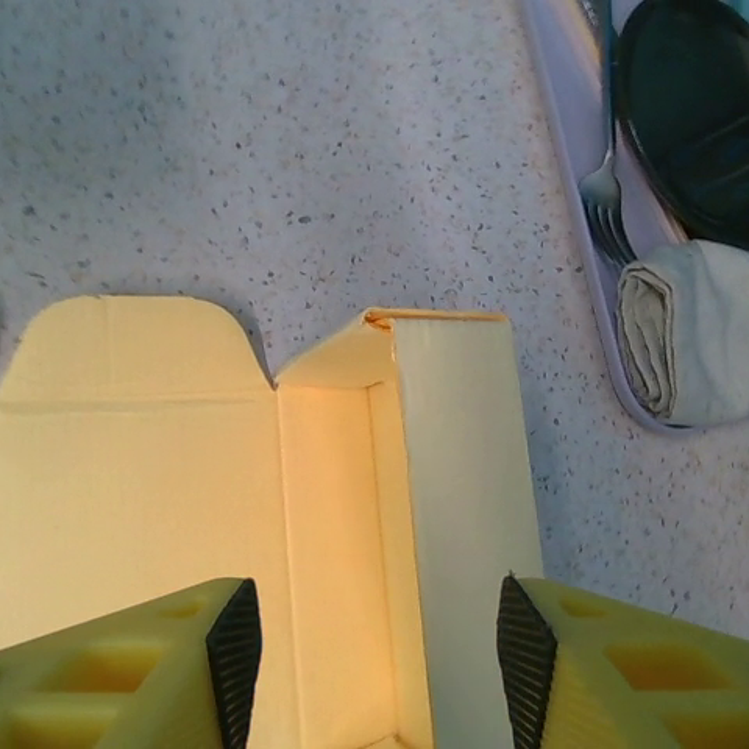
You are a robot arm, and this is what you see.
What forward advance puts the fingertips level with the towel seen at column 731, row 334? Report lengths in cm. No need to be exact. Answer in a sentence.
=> The remaining forward travel before the fingers are even with the towel seen at column 731, row 334 is 21 centimeters.
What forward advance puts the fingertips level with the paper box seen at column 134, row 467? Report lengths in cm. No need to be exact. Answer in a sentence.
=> The remaining forward travel before the fingers are even with the paper box seen at column 134, row 467 is 12 centimeters.
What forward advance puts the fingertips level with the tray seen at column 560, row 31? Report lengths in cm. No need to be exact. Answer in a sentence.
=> The remaining forward travel before the fingers are even with the tray seen at column 560, row 31 is 31 centimeters.
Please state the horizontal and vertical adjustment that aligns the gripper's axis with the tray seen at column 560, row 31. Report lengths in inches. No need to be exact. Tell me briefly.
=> It's 4 inches right and 4 inches up.
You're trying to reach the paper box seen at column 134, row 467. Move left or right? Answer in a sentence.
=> In this image, the paper box seen at column 134, row 467 sits on the gripper's left.
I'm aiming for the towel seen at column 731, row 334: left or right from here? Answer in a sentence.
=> In this image, the towel seen at column 731, row 334 sits on the gripper's right.
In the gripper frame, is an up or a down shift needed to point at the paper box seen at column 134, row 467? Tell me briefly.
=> Shift down.
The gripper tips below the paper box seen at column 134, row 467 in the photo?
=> Yes.
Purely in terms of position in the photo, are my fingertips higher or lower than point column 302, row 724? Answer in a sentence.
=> The fingertips are higher in the photo.
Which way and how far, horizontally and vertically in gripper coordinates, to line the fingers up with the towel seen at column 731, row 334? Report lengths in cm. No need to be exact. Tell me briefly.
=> Move 18 centimeters right and 4 centimeters down.
